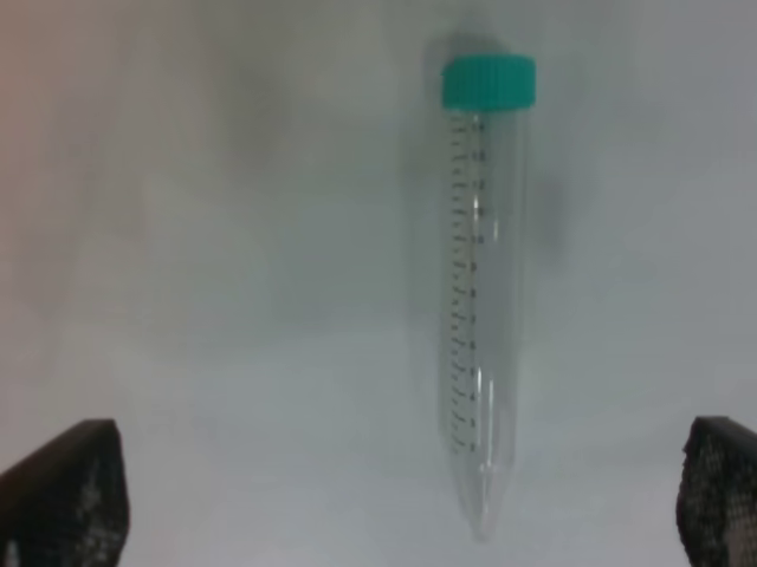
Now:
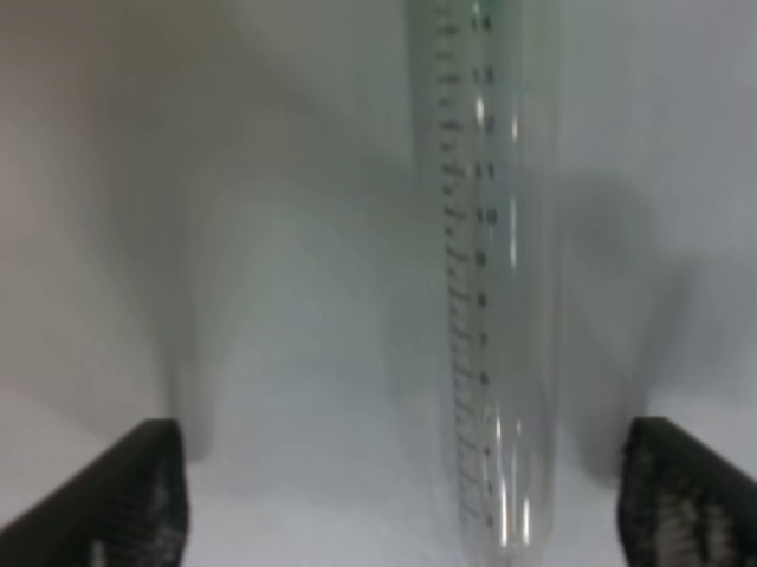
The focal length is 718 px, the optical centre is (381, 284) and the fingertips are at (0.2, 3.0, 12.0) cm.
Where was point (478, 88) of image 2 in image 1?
[476, 191]
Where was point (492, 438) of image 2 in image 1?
[475, 387]
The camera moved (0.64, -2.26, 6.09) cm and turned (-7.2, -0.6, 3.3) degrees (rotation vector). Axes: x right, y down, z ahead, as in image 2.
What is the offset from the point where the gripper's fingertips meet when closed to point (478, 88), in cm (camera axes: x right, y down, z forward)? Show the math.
In image 1: (476, 191)
Lens distortion: small
Corrected for the turn = (476, 191) rotated by (7.2, 0.6, -3.3) degrees = (478, 91)
Disparity in y = 91 - 88 = 3 px, too small to triangulate
Depth by eye: about 11.4 cm
Right of the camera = (x - centre x) * depth / focal length = (478 - 381) * 11.4 / 718 = 1.5 cm
Down from the camera = (y - centre y) * depth / focal length = (88 - 284) * 11.4 / 718 = -3.1 cm
Offset = (right, down, depth) - fingertips = (1.5, -3.1, 11.4) - (0.2, 3.0, 12.0) = (1.3, -6.1, -0.6) cm
Between the fingers? no
